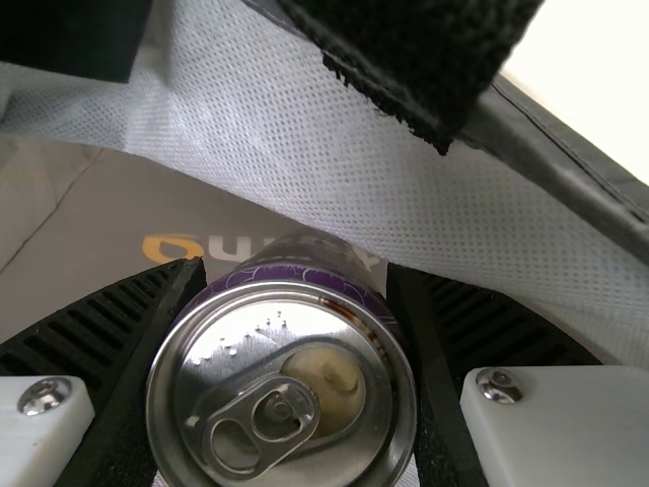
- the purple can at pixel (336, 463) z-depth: 0.078 m
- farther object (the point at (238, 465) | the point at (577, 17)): the point at (577, 17)
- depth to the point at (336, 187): 0.089 m
